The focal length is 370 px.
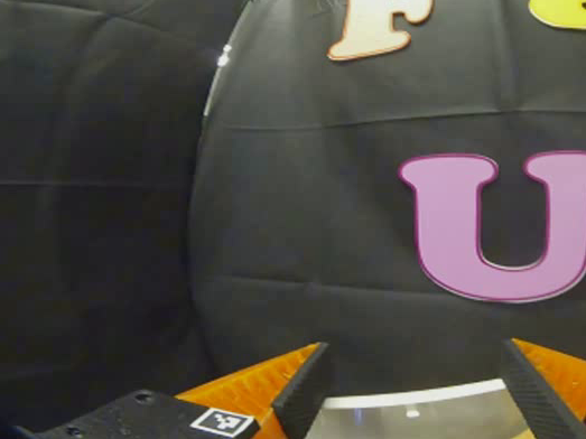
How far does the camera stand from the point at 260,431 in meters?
0.086

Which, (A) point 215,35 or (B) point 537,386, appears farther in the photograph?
(A) point 215,35

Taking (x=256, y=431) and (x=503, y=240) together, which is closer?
(x=256, y=431)

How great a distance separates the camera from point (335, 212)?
2.037 feet

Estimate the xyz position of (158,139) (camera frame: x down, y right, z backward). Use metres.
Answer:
(-0.171, -0.282, -0.663)

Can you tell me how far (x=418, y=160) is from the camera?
1.709 ft

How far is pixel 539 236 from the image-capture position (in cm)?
41.1

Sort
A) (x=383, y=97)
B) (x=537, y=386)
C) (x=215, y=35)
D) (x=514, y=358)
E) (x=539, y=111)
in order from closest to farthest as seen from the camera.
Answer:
(x=537, y=386)
(x=514, y=358)
(x=539, y=111)
(x=383, y=97)
(x=215, y=35)

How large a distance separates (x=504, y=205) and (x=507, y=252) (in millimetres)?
82

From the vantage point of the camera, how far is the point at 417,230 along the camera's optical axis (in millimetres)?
533

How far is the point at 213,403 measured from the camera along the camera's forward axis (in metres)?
0.100

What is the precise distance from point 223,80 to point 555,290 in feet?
2.741

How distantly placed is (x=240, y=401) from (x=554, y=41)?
2.067 ft

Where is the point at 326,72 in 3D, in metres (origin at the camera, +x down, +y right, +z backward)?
(-0.328, 0.050, -0.644)

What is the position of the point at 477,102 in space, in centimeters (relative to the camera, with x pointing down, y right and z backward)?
(-20.8, 27.3, -45.8)

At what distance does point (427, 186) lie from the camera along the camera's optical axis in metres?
0.515

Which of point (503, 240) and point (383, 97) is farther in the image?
point (383, 97)

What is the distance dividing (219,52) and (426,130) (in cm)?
54.5

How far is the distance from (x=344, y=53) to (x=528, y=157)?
42.6cm

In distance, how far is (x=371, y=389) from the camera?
58.9 cm

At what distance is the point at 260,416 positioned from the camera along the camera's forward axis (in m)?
0.092

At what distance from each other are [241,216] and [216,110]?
29.0 centimetres

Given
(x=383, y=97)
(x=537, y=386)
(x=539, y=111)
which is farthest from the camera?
(x=383, y=97)
